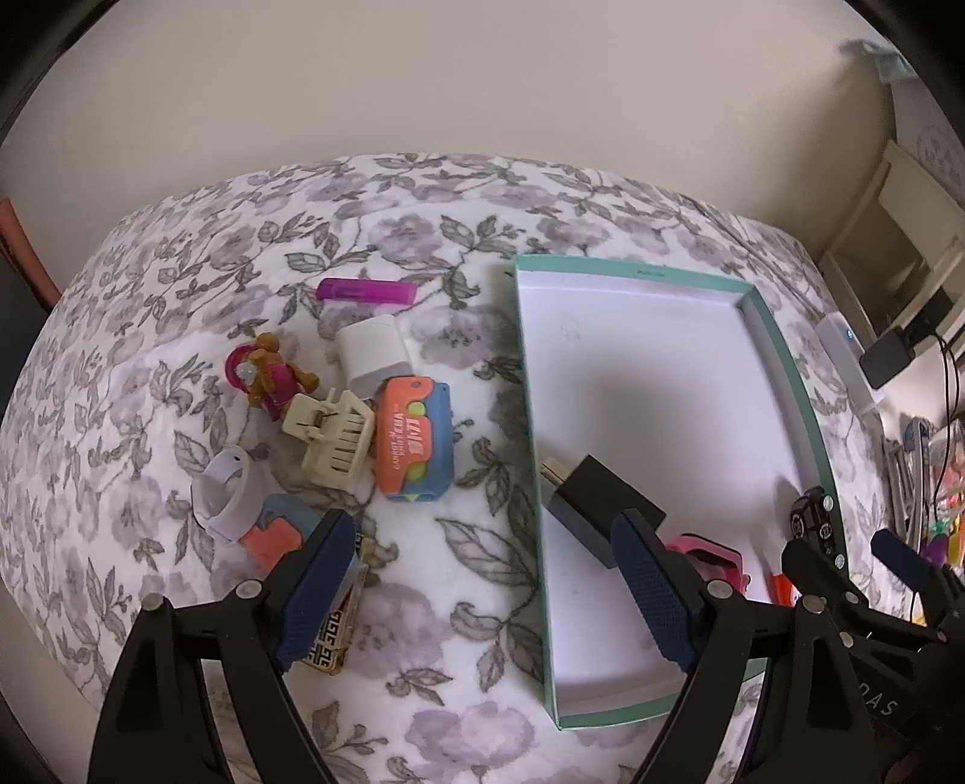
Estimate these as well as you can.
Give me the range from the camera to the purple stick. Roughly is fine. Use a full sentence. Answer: The image puts the purple stick at a depth of 10 in.
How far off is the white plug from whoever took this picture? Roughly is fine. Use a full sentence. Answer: Seen from the camera, the white plug lies at a depth of 8 in.
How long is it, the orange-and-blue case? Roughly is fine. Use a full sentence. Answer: In real life, the orange-and-blue case is about 3 in long.
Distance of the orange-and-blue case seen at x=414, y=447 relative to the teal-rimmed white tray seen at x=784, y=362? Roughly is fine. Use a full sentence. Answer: The estimated distance from the orange-and-blue case to the teal-rimmed white tray is 12 in.
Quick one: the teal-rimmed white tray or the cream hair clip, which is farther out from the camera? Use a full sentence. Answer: Looking at the cream hair clip and the teal-rimmed white tray, the one further back is the teal-rimmed white tray.
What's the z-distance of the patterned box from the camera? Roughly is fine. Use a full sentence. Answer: The camera is separated from the patterned box by 6 in.
